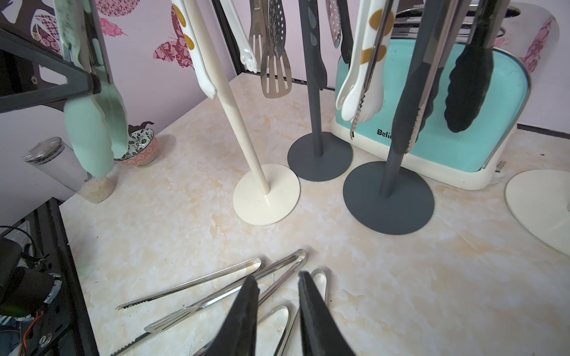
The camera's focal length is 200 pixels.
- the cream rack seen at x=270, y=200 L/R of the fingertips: Left.
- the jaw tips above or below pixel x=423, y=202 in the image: Below.
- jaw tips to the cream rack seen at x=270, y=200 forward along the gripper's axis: 26cm.
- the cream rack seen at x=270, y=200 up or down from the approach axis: Down.
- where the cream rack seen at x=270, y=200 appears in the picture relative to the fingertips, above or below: Above.
